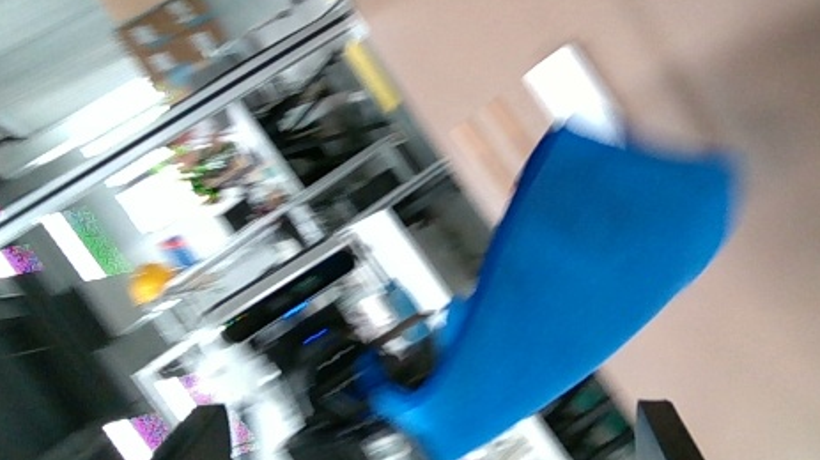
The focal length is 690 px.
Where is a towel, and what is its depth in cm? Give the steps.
Position in the image: (588, 266)
Edges: (420, 449), (666, 152)
Span in the image = √((666 - 420)² + (449 - 152)²) = 386 px
Physical span ≈ 21.1 cm
Depth = focal length · physical span / span in the image = 690 · 21.1 / 386 = 37.7 cm
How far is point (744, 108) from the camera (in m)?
0.598
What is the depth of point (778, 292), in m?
0.708
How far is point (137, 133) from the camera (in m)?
1.098
